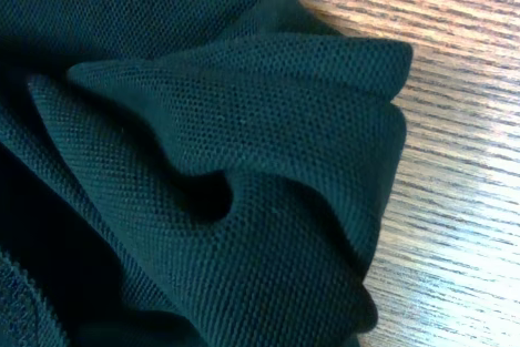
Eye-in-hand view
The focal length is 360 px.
I need to center on the cloth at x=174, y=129. Shift left or right? left
